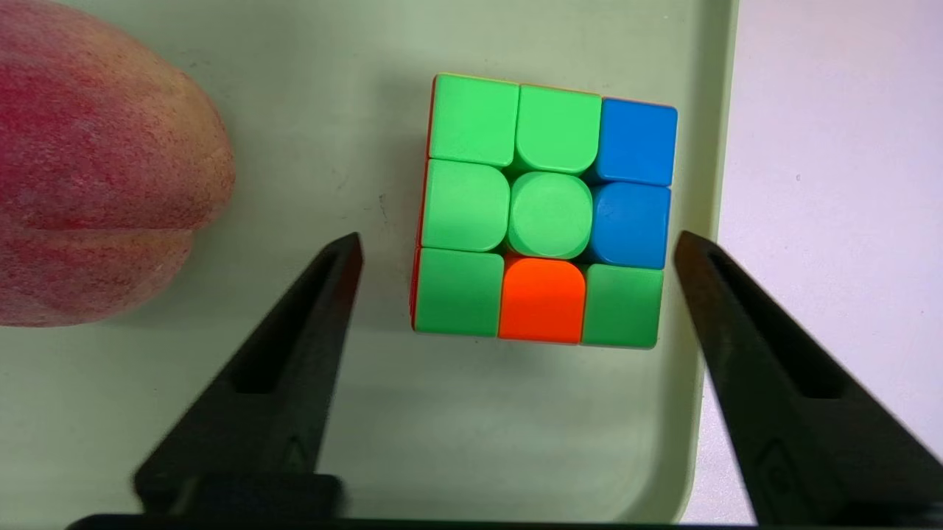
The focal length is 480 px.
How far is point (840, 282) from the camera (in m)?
0.18
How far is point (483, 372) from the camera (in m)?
0.16
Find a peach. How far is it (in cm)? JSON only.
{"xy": [96, 168], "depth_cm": 8.6}
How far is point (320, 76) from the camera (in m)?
0.15
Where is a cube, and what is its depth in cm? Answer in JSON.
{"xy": [545, 210], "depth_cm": 10.3}
